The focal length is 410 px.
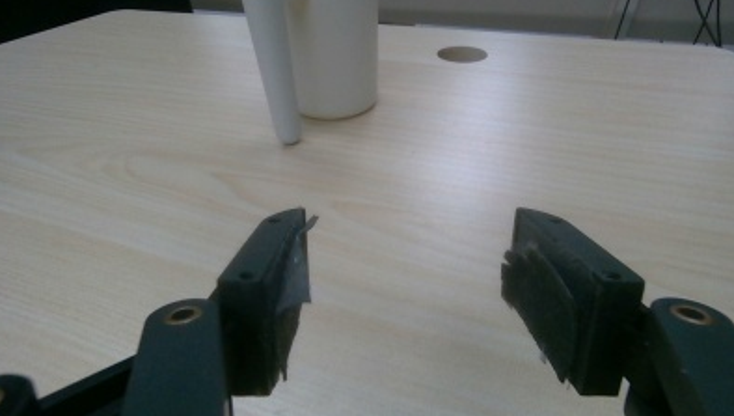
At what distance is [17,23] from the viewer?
1.138 m

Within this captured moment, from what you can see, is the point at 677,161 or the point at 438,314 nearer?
the point at 438,314

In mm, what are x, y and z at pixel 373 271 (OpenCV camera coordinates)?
(3, 30, 189)

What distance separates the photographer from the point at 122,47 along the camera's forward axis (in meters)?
0.467

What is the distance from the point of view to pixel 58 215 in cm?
23.3

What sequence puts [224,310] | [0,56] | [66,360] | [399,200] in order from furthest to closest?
1. [0,56]
2. [399,200]
3. [66,360]
4. [224,310]

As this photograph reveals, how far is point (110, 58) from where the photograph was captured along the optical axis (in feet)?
1.440

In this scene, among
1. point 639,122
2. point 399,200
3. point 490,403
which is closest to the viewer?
point 490,403

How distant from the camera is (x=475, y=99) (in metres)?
0.324

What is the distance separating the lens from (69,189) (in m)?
0.252

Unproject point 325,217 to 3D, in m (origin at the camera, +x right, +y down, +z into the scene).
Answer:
(-0.023, 0.005, 0.220)

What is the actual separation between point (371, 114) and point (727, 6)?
1.468 meters

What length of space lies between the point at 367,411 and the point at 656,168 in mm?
222

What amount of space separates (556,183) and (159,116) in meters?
0.297

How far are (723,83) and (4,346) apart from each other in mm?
497

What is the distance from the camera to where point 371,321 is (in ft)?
0.549

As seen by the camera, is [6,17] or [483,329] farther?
[6,17]

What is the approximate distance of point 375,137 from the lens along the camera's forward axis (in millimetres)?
284

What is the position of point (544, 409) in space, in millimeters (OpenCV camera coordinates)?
(61, 69, 136)

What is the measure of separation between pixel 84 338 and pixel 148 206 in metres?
0.088

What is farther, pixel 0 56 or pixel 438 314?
pixel 0 56

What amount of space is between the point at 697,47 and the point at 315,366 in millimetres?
472

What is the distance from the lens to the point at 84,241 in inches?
8.43
